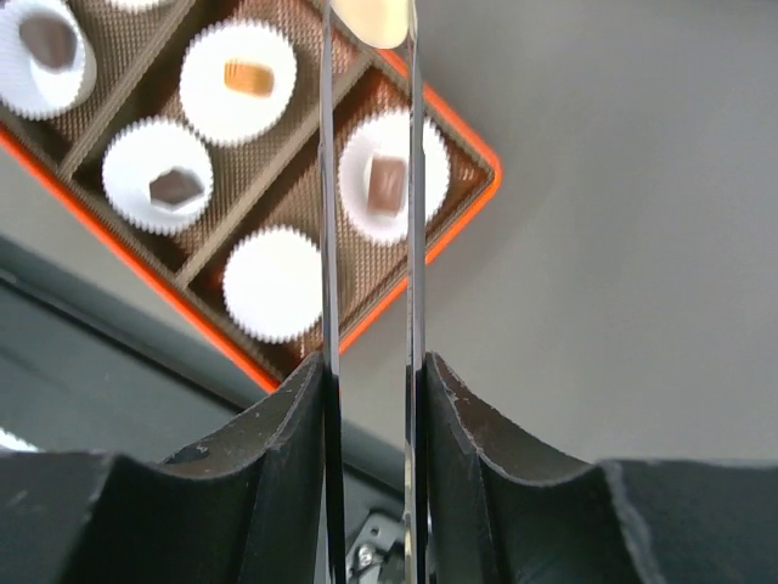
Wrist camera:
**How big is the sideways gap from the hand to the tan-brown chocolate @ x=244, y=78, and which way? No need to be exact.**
Left by 88 mm

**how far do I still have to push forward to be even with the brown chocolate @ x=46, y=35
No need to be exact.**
253 mm

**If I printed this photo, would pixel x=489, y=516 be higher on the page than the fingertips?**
Nope

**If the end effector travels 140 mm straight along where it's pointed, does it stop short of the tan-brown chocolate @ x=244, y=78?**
Yep

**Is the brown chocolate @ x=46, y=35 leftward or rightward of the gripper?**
Left

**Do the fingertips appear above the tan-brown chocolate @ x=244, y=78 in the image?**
Nope

